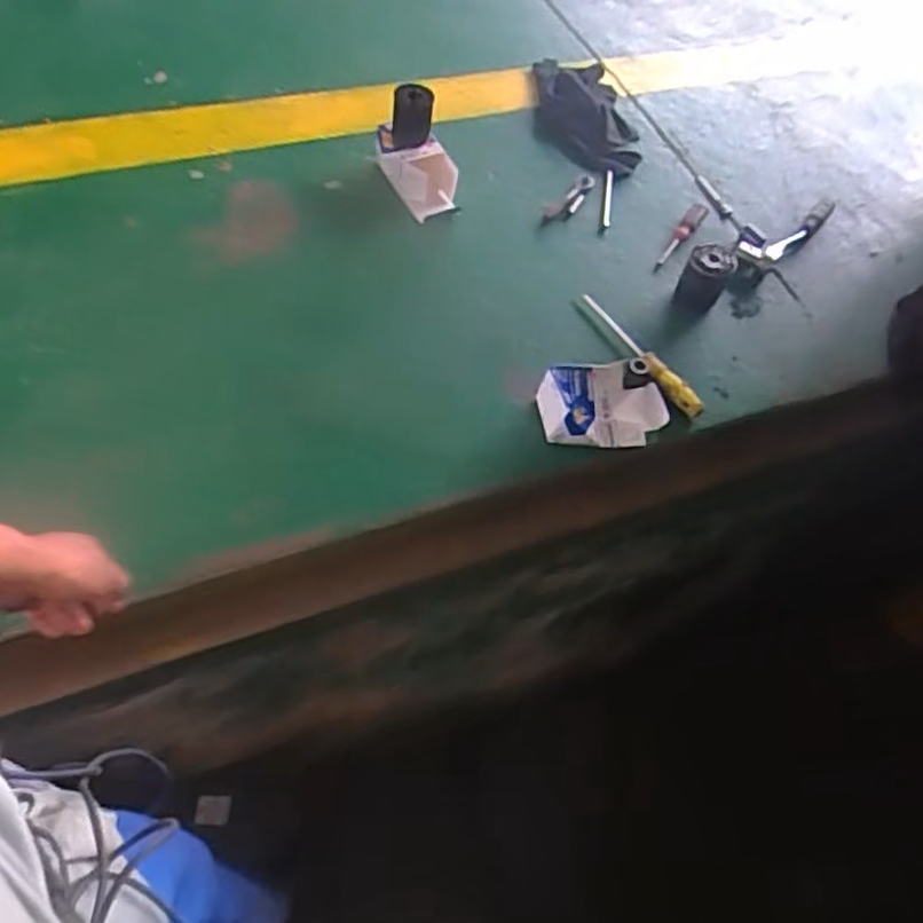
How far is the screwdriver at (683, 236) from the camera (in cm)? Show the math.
Opposite edges: (704, 204), (653, 272)
Physical span parallel to the image plane ~ 13.7 cm
Apparent span = sqrt((704 - 653)**2 + (272 - 204)**2) = 85 px
Focal length ~ 780 px
Depth = focal length * physical span / apparent span = 780 * 13.7 / 85 = 125.7 cm
